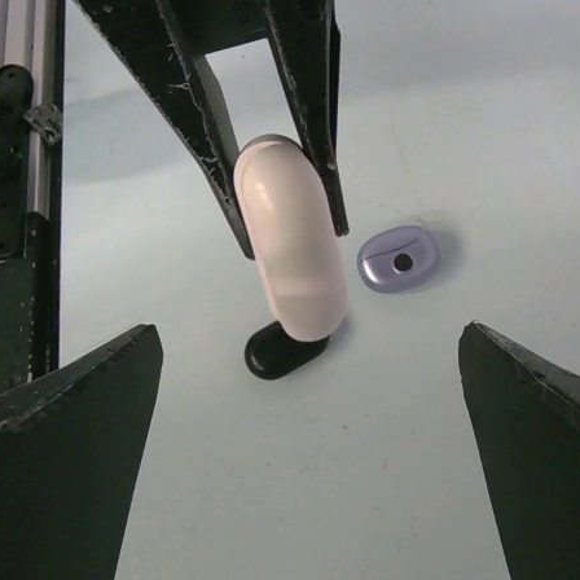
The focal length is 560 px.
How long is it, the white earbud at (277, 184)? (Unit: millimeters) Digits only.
66
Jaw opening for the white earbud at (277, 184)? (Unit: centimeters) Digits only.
2.5
